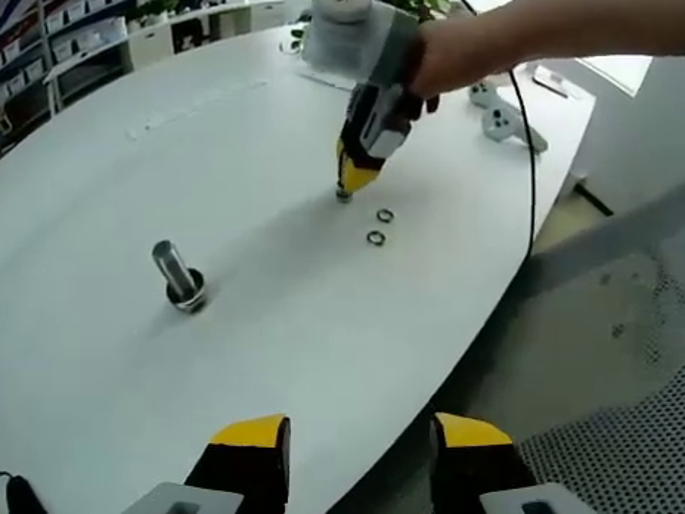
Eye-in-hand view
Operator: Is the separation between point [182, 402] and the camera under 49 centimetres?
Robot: Yes
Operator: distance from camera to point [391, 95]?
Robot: Maybe 21.1 centimetres.
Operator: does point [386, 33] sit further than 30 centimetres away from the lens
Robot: No
